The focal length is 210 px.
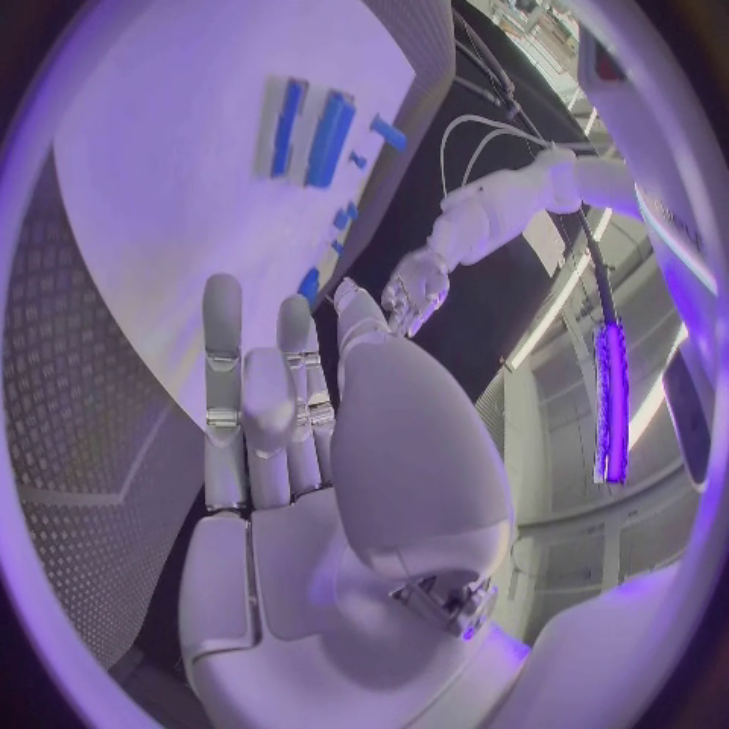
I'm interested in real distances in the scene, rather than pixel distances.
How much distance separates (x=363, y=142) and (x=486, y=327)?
3.692 feet

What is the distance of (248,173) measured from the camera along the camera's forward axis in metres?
0.10

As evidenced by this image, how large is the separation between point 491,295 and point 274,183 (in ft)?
3.94

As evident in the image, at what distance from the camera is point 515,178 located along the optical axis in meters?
0.27

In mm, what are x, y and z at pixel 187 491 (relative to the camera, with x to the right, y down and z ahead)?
(-283, 170, 246)

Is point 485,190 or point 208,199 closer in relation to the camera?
point 208,199

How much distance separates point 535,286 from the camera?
881 millimetres

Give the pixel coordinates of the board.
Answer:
(169,184)

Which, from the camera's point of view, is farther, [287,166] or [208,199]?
[287,166]

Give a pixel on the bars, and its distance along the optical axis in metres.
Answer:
(330,142), 0.110 metres

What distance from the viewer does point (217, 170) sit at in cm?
7.7

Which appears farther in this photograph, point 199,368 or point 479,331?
point 479,331

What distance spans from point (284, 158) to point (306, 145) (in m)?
0.02

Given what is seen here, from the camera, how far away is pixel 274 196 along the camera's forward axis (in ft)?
0.44

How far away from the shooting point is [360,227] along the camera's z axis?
51.2cm

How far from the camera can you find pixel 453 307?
1.08 m

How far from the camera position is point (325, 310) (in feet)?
3.61

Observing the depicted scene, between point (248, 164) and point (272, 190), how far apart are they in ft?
0.12

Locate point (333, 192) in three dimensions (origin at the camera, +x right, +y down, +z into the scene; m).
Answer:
(-0.031, -0.171, 0.221)
